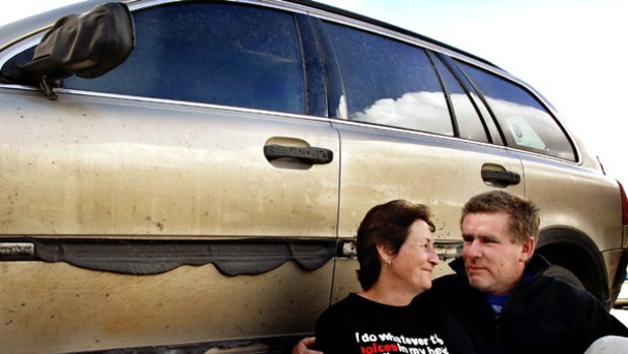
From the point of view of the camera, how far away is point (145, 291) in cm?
212

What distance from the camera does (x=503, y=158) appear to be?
333 cm

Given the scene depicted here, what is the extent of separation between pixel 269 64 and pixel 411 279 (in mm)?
950

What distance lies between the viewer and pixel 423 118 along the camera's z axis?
3.16 meters

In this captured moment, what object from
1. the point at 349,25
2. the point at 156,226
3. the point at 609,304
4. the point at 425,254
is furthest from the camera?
the point at 609,304

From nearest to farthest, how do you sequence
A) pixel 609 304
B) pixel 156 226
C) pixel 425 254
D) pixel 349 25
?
pixel 156 226 → pixel 425 254 → pixel 349 25 → pixel 609 304

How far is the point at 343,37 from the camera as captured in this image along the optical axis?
10.1 feet

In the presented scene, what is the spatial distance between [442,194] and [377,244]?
556 mm

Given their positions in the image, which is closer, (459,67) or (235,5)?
(235,5)

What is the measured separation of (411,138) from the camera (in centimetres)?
294

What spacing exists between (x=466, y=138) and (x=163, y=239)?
5.57ft

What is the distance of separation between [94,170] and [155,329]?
534 millimetres

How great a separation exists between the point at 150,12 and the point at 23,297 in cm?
102

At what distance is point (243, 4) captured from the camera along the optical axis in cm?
271

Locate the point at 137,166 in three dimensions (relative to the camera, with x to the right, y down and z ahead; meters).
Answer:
(-0.52, -0.03, 2.07)

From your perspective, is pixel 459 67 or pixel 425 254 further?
pixel 459 67

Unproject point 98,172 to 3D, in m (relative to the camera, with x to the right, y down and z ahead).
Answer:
(-0.61, -0.01, 2.00)

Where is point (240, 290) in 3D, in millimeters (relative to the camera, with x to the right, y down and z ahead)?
(-241, 372, 2307)

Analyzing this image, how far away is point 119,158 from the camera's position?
2041mm

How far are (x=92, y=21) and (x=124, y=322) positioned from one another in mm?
886

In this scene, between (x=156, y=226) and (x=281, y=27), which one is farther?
(x=281, y=27)

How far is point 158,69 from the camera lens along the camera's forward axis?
7.59 ft

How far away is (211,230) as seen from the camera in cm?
221
